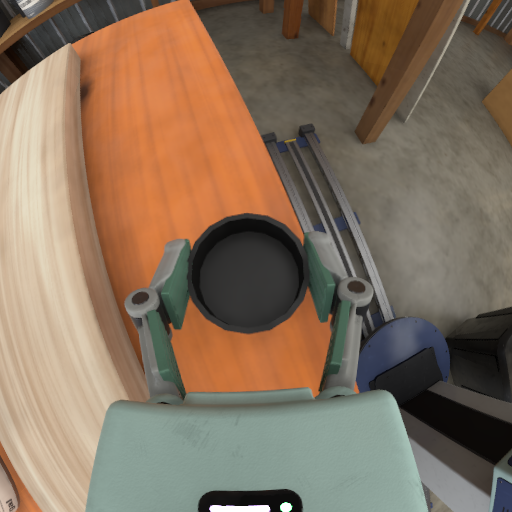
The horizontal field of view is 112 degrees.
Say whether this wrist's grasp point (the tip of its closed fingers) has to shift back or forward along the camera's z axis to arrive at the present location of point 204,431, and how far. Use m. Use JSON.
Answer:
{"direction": "back", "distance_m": 0.091}

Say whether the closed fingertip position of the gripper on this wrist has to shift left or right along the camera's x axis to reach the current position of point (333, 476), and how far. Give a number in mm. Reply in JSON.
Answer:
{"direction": "right", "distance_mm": 19}

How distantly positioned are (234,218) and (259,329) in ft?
0.196

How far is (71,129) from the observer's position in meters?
0.197

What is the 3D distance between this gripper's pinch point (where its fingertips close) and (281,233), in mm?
26

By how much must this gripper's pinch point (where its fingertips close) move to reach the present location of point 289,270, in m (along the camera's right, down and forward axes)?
(0.024, 0.004, 0.014)

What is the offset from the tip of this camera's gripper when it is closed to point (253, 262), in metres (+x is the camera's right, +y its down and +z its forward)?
(0.003, -0.001, 0.016)

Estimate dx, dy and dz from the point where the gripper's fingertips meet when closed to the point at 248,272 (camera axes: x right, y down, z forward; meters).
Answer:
(0.000, 0.005, 0.014)

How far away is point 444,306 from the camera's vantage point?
1.023 meters

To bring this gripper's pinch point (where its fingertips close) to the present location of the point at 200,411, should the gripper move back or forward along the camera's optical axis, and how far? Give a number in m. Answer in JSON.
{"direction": "back", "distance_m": 0.087}

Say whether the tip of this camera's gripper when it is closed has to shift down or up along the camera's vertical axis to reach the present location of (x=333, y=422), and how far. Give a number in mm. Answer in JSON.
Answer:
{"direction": "down", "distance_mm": 30}

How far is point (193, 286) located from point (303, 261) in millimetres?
57

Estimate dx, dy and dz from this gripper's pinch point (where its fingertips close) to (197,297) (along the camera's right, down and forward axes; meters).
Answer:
(-0.025, 0.016, -0.007)

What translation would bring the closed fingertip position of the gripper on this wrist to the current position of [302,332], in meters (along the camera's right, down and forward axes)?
(0.039, 0.052, 0.050)

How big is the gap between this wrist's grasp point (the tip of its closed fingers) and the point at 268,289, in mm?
21

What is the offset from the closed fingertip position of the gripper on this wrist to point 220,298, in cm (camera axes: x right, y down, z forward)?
(-1.6, 1.9, 1.0)

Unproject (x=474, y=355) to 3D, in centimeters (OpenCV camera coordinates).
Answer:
(87.0, 39.6, 72.9)

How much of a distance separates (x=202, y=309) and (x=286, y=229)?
0.197 feet

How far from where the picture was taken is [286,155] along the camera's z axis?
1.165 meters

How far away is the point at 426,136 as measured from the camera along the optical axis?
1.209 metres
